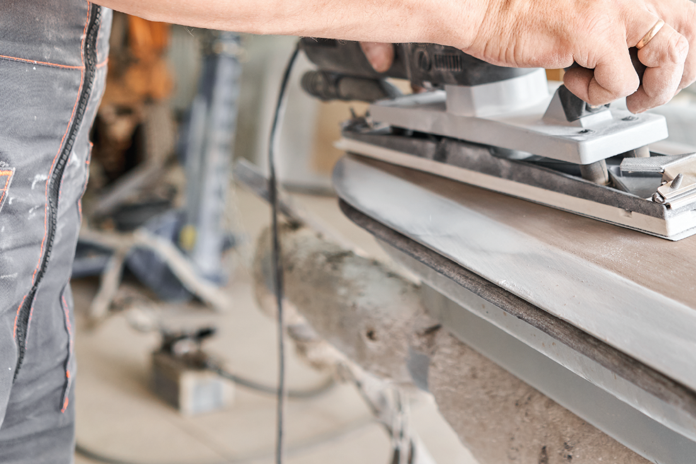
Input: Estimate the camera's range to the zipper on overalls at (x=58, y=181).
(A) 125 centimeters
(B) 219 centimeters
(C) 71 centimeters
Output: (C)
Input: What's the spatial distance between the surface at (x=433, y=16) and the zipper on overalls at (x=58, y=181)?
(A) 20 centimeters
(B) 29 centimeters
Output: (B)
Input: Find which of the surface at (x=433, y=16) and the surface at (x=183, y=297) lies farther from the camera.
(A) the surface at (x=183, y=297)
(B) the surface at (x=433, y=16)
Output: (A)
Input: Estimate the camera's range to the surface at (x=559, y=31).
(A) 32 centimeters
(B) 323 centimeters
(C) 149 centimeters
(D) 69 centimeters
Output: (D)
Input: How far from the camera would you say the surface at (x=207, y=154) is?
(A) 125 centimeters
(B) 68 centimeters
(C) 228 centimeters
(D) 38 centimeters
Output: (C)
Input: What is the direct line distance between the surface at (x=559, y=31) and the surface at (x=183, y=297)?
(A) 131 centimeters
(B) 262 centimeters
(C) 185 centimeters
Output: (C)
